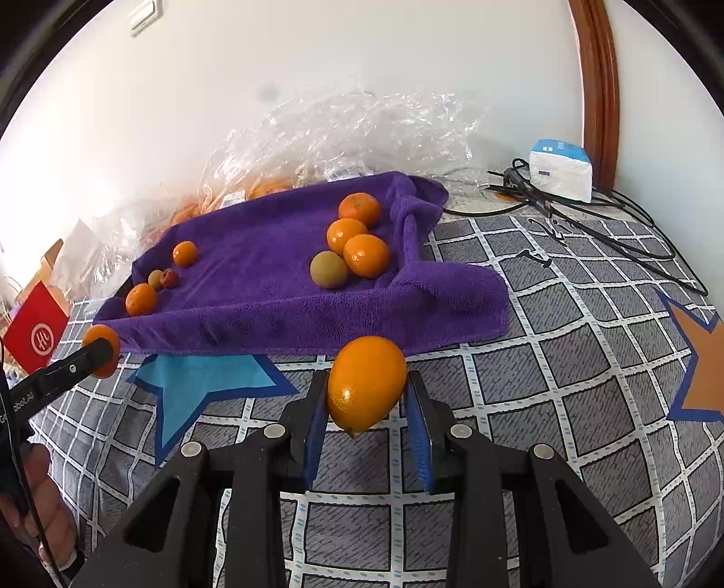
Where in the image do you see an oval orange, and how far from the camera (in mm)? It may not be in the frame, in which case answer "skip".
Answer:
<365, 385>, 100 millimetres
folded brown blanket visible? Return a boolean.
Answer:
False
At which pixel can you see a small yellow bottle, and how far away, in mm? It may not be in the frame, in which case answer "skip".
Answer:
skip
